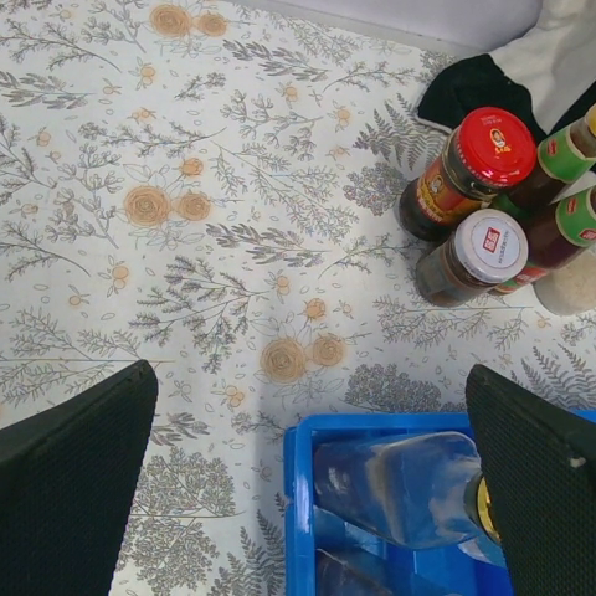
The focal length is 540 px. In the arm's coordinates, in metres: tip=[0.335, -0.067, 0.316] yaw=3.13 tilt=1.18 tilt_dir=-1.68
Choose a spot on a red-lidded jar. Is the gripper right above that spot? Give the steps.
Red-lidded jar: pixel (483, 162)
Spot straight below the gripper: (225, 433)
Error right in the image ≈ 0.170 m
Error up in the image ≈ 0.195 m
Image right, in the arm's axes = (cos(yaw), sin(yaw)) = (cos(3.13), sin(3.13)) = (-1.000, 0.012)
Image up, in the arm's axes = (-sin(yaw), cos(yaw)) = (-0.012, -1.000)
Move = error right × image right + error up × image up = 0.170 × (-1.000, 0.012) + 0.195 × (-0.012, -1.000) = (-0.172, -0.193) m
New position = tip + move = (0.335, -0.067) + (-0.172, -0.193) = (0.163, -0.260) m
Distance to move = √((-0.172)² + (-0.193)²) = 0.259 m
Lined up (within 0.02 m)? 0.259 ≥ 0.02, so no
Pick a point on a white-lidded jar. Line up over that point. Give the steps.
White-lidded jar: pixel (481, 257)
Spot straight below the gripper: (225, 433)
Error right in the image ≈ 0.186 m
Error up in the image ≈ 0.135 m
Image right, in the arm's axes = (cos(yaw), sin(yaw)) = (cos(3.13), sin(3.13)) = (-1.000, 0.012)
Image up, in the arm's axes = (-sin(yaw), cos(yaw)) = (-0.012, -1.000)
Move = error right × image right + error up × image up = 0.186 × (-1.000, 0.012) + 0.135 × (-0.012, -1.000) = (-0.188, -0.133) m
New position = tip + move = (0.335, -0.067) + (-0.188, -0.133) = (0.147, -0.200) m
Distance to move = √((-0.188)² + (-0.133)²) = 0.230 m
Already lined up (within 0.02 m)? 0.230 ≥ 0.02, so no
